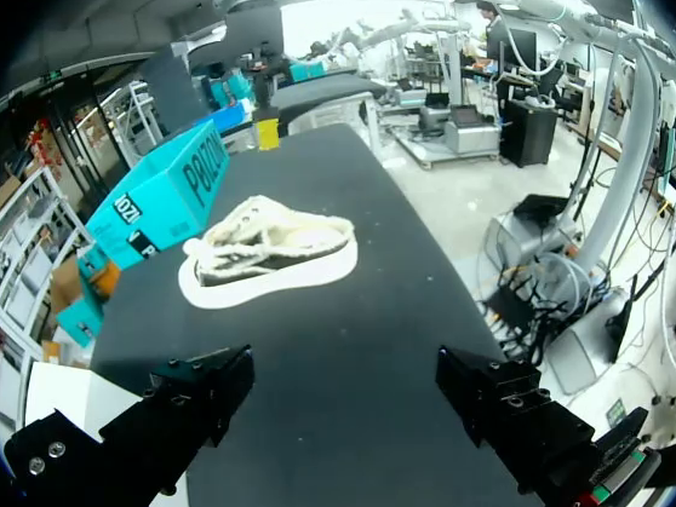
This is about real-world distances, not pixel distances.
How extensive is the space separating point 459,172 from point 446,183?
0.207m

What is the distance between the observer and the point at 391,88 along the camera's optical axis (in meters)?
2.954

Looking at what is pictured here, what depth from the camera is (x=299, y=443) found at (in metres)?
0.194

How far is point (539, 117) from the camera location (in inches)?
52.19

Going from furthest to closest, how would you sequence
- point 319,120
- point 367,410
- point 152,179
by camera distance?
point 319,120, point 152,179, point 367,410

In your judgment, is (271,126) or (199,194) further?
(199,194)

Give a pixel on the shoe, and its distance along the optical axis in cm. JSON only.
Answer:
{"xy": [270, 254], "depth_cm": 27.0}

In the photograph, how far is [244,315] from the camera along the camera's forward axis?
314 mm

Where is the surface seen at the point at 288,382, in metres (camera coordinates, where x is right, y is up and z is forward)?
(-0.052, -0.135, 0.241)

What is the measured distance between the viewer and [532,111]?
1293 millimetres

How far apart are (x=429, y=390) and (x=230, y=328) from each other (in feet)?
0.817

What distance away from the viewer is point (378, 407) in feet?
0.681

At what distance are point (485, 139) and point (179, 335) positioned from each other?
2.206 m

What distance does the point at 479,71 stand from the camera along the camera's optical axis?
1.589m

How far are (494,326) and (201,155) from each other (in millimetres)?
1103

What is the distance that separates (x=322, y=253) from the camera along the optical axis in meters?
0.302

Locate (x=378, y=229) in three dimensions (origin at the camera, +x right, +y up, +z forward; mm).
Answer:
(60, 36, 373)

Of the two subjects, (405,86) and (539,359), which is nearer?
(539,359)
